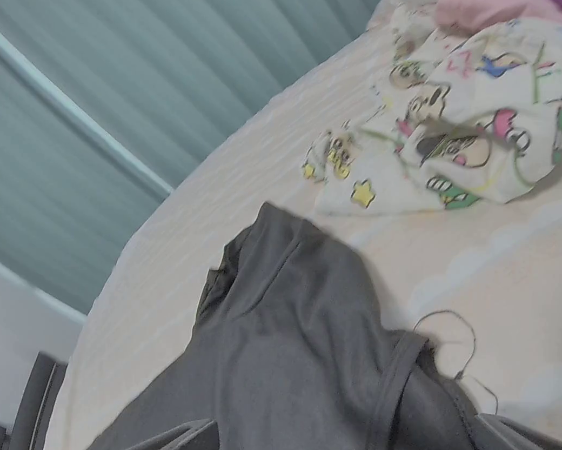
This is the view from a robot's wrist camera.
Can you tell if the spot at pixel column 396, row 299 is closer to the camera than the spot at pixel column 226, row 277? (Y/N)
Y

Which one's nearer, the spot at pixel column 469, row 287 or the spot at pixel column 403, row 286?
spot at pixel column 469, row 287

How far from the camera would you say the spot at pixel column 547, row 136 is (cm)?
10.8

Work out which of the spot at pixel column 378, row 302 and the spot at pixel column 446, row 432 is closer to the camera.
spot at pixel column 446, row 432

